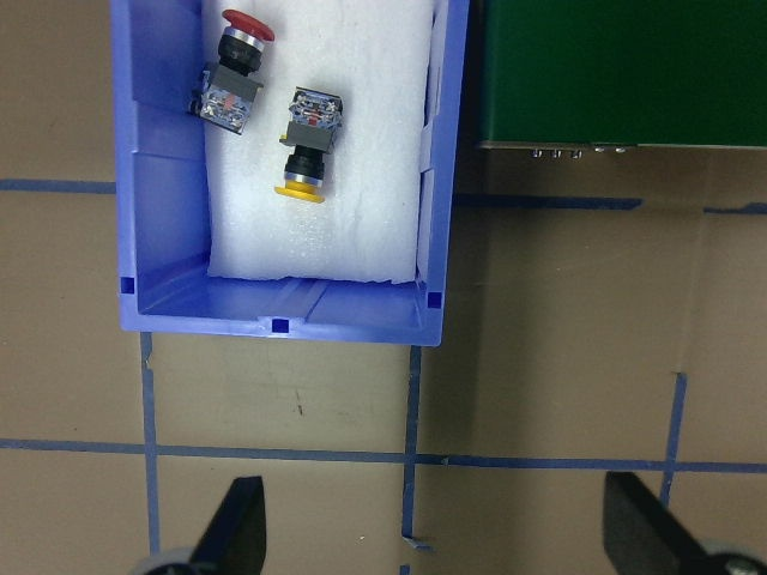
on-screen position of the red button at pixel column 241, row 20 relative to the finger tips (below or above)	above
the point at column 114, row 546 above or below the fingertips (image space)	below
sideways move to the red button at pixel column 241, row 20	left 11.2 cm
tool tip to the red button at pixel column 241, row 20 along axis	23.7 cm
